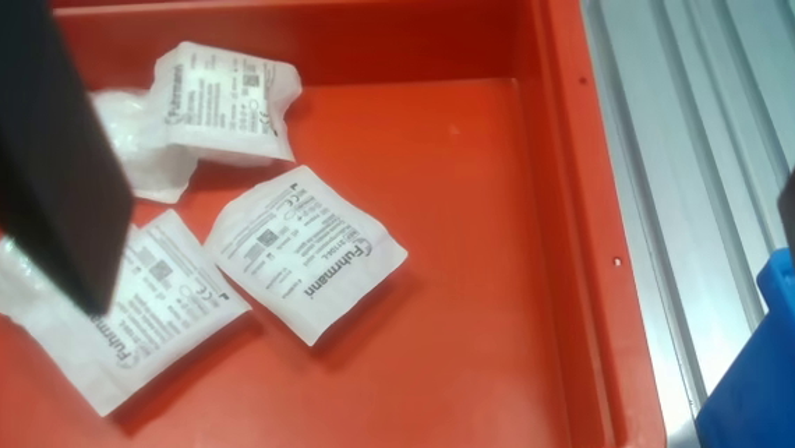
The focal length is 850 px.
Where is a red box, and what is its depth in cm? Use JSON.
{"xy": [477, 408], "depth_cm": 41.0}
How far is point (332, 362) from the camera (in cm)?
42.0
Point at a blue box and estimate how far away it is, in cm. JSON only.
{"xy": [790, 445], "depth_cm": 32.8}
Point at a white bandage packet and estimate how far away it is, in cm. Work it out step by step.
Pixel: (300, 247)
Opposite edges: (253, 295), (346, 201)
Span in the image = sqrt((346 - 253)**2 + (295 - 201)**2) = 132 px
Actual span ~ 6.8 cm
Distance = focal length * actual span / span in the image = 850 * 6.8 / 132 = 43.8 cm
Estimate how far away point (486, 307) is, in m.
0.436
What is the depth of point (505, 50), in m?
0.491
